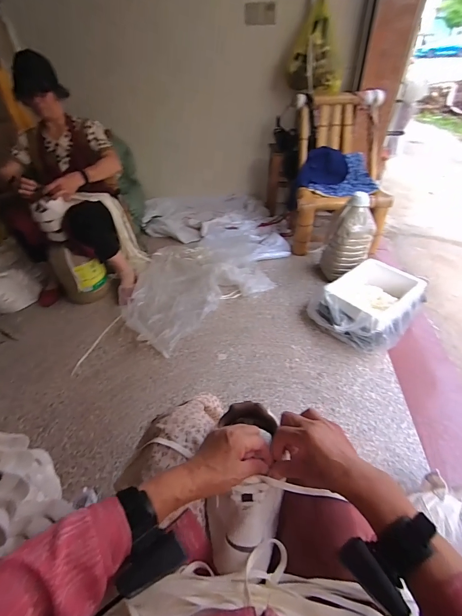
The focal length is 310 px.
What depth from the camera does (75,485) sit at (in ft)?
2.71

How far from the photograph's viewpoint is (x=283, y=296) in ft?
4.52

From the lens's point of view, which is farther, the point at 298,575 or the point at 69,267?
the point at 69,267

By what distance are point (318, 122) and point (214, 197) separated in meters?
0.84

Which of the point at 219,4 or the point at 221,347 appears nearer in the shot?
the point at 221,347

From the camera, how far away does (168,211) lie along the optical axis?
217.0cm

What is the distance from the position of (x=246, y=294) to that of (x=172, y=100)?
4.830 feet

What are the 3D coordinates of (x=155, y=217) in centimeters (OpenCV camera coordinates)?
(-48.0, -57.6, 195.5)

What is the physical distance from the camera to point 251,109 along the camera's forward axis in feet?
6.26

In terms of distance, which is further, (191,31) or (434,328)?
(191,31)

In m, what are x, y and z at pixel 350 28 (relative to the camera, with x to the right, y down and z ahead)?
(0.605, -1.417, 1.550)

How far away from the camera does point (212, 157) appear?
6.870 ft

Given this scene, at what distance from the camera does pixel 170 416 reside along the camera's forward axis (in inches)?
19.38

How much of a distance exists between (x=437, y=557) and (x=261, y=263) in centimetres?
142.1

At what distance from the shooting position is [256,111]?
1904 millimetres

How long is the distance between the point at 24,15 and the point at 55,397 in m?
2.02

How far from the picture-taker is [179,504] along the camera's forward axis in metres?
0.35

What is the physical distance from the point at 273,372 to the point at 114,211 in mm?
986

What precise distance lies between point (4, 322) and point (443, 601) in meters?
1.50

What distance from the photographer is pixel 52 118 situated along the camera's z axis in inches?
50.24

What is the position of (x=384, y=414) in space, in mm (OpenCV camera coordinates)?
(489, 340, 973)

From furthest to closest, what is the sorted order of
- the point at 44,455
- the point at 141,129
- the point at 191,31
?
the point at 141,129
the point at 191,31
the point at 44,455

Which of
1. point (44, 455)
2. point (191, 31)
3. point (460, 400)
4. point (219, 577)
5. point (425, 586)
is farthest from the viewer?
point (191, 31)
